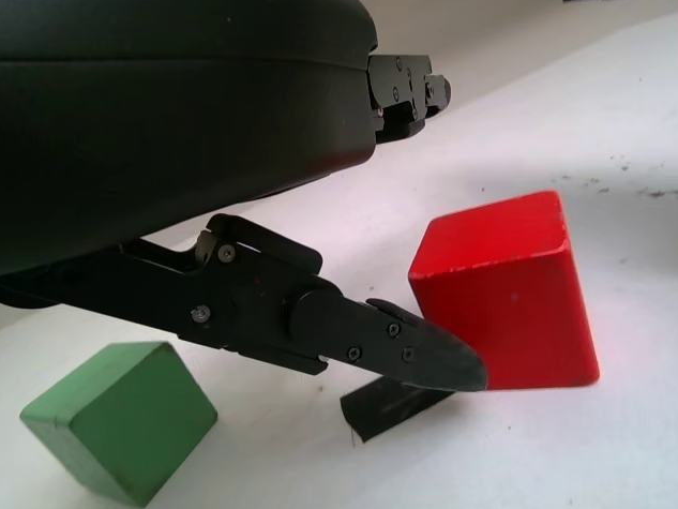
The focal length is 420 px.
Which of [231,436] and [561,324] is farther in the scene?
[231,436]

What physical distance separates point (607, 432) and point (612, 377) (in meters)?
0.019

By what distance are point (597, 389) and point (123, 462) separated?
0.509 ft

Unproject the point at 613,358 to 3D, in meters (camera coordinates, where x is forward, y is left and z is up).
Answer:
(0.127, -0.084, -0.032)

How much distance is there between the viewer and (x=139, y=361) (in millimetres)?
150

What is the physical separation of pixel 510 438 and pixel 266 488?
8.2cm

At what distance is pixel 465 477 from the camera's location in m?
0.114

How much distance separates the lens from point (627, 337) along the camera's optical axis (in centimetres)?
13.2

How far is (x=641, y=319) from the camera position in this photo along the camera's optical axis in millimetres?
136

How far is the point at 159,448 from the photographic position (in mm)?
157

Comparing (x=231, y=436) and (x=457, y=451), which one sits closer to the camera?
(x=457, y=451)

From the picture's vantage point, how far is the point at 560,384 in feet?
0.410

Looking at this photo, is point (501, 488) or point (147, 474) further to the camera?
point (147, 474)

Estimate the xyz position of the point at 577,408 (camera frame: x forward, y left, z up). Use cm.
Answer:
(11.9, -6.8, -4.4)

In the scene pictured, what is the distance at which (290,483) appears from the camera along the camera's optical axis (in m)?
0.140

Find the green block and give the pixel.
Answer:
(120,421)

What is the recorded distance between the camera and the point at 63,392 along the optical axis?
151 millimetres

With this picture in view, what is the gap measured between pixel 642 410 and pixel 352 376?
9.5 centimetres

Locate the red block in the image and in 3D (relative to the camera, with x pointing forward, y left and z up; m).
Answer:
(506, 288), at (0.116, -0.046, -0.009)
